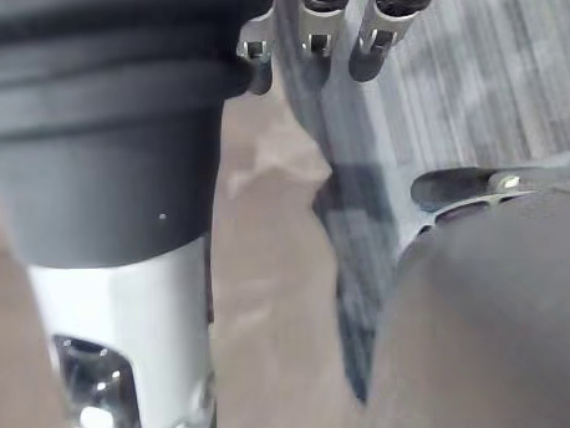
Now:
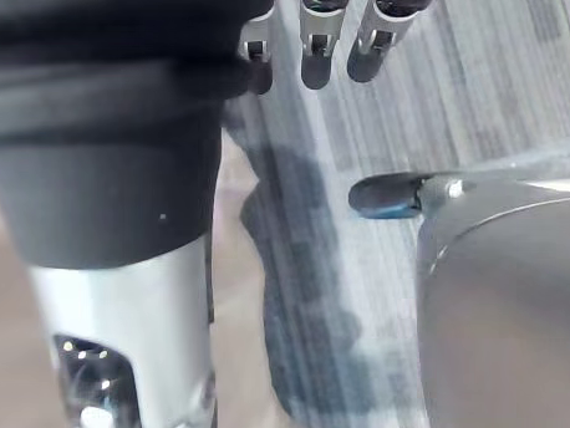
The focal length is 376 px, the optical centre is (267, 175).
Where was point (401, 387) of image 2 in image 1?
hidden
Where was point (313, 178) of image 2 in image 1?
[372, 172]
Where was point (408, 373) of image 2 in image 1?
hidden
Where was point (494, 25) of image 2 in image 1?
out of view
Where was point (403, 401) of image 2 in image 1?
hidden
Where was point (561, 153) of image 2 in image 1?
out of view
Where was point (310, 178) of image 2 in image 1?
[370, 172]
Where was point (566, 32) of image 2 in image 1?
out of view
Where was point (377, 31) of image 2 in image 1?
on the gripper
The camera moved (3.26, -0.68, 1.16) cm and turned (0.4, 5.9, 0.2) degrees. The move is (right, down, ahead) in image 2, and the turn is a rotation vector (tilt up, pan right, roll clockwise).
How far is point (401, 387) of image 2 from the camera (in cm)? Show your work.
Match in image 1: hidden, so can't triangulate
Depth ≈ 54.5 cm
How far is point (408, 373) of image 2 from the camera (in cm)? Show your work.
Match in image 1: hidden, so can't triangulate
Depth ≈ 54.3 cm
